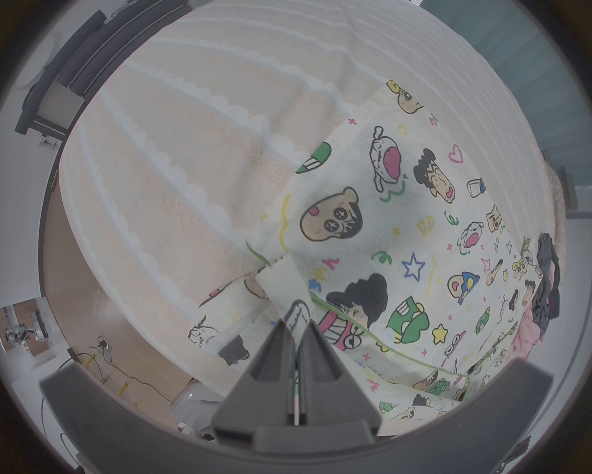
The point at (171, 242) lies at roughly 4.5in from the camera.
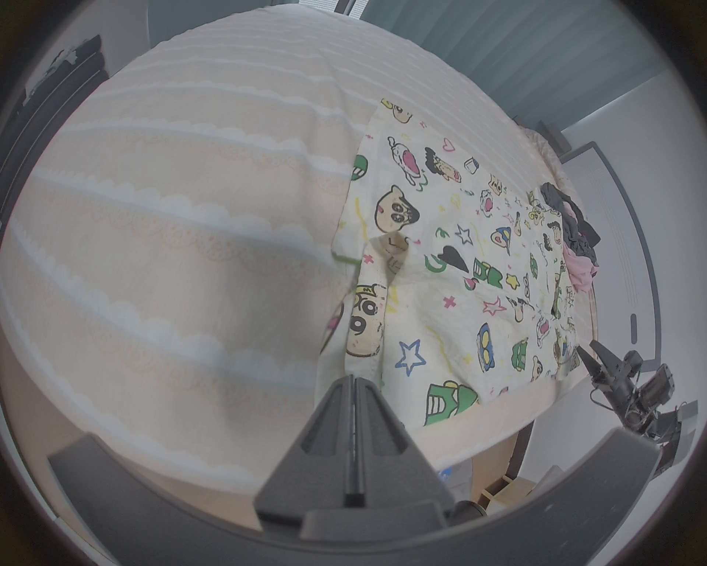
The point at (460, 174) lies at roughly 8.2in from the camera.
